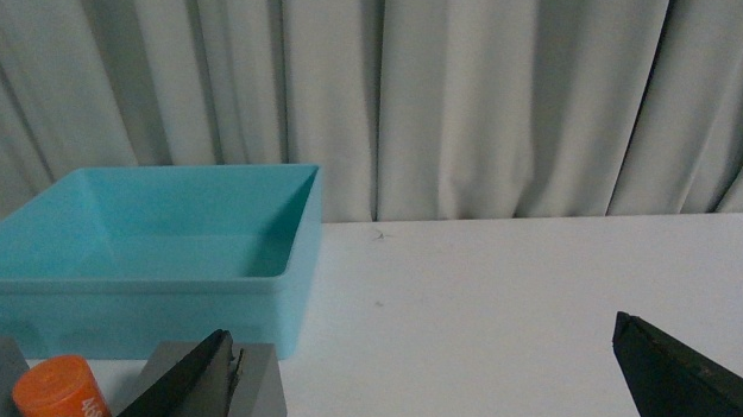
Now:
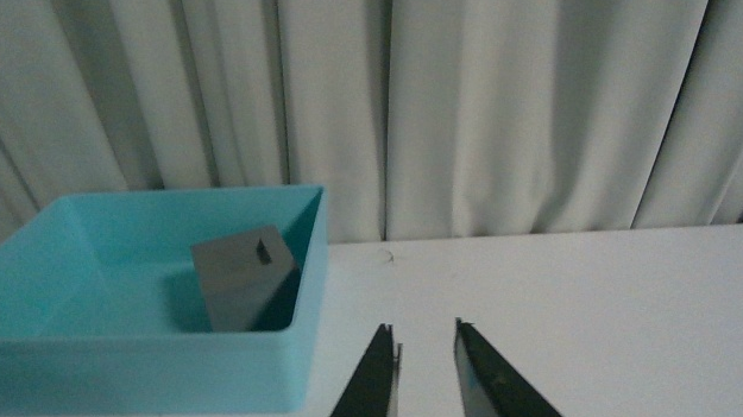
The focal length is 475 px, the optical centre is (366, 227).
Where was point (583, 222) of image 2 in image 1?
[561, 208]
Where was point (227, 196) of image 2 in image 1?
[229, 173]
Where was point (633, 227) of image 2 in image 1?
[608, 214]
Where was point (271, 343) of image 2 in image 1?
[265, 287]
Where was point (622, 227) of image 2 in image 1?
[598, 213]
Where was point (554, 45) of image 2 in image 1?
[532, 41]
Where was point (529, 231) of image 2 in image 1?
[511, 215]
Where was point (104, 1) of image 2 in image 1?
out of view
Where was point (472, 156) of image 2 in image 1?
[457, 142]
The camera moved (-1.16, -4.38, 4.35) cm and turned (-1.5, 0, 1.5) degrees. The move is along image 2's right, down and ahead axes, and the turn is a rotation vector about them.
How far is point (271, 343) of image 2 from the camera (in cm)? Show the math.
In image 1: (265, 287)
Lens distortion: small
Corrected for the turn = (265, 287) rotated by (1.5, 0, -1.5) degrees = (267, 277)
Disparity in y = 277 - 343 = -66 px
Pixels from centre = 277 - 227 = 50 px
Depth = (focal length * move down - pixels from centre * move ahead) / disparity = (475 * (-4.38) - 50 * 4.35) / (-66) = (-2080.5 - 217.5) / (-66) = -2298 / (-66) = 34.8 cm
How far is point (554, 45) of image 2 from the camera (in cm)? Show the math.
In image 1: (532, 41)
Lens distortion: small
Corrected for the turn = (532, 41) rotated by (1.5, 0, -1.5) degrees = (529, 22)
Disparity in x = 529 - 554 = -25 px
Pixels from centre = 529 - 366 = 163 px
Depth = (focal length * move right - pixels from centre * move ahead) / disparity = (475 * (-1.16) - 163 * 4.35) / (-25) = (-551 - 709.05) / (-25) = -1260.05 / (-25) = 50.4 cm
